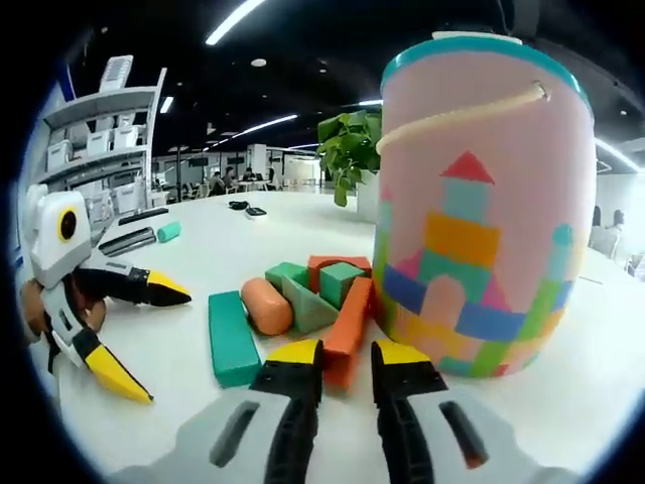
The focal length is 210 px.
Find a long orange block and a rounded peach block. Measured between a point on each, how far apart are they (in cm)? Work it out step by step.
Long orange block: at (344, 342), depth: about 10.1 cm
Rounded peach block: at (269, 310), depth: about 13.0 cm
Offset in the image plane: about 4.9 cm
Depth offset = 13.0 - 10.1 = 2.9 cm
Distance = sqrt(offset in the image plane^2 + depth offset^2) = sqrt(4.9^2 + 2.9^2) = 5.7 cm
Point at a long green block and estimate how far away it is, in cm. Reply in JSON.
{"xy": [236, 360], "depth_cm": 9.6}
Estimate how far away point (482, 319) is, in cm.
8.8
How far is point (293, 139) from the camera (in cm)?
514.0
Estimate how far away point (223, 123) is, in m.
3.996
